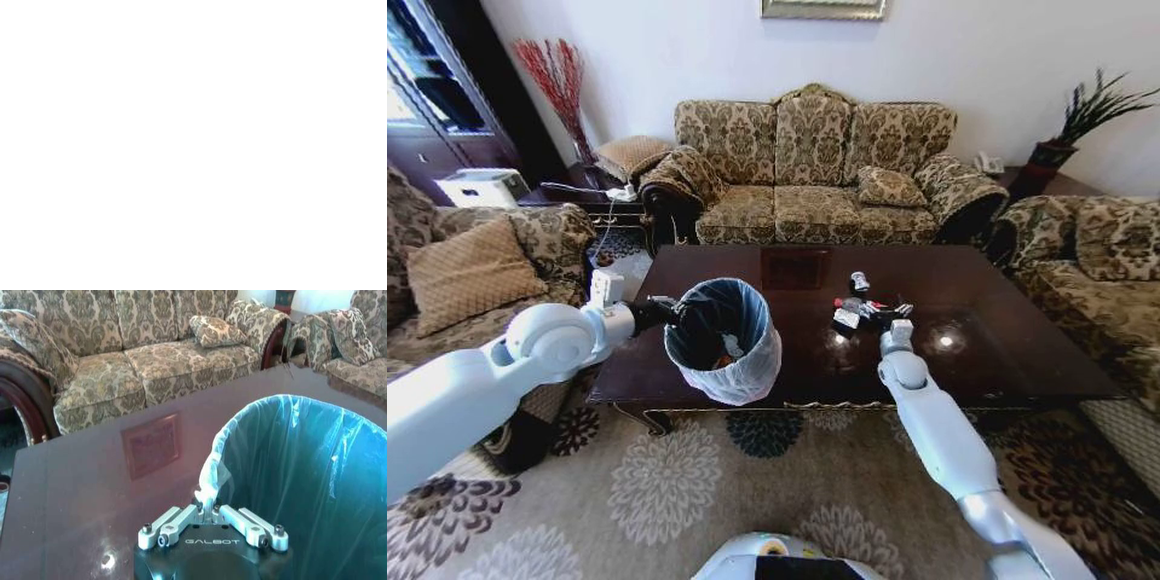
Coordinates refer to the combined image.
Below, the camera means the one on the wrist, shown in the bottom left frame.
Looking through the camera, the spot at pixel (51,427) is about 1.17 m away.
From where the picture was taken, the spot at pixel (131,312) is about 1.67 m away.
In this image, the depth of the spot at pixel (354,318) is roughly 1.68 m.
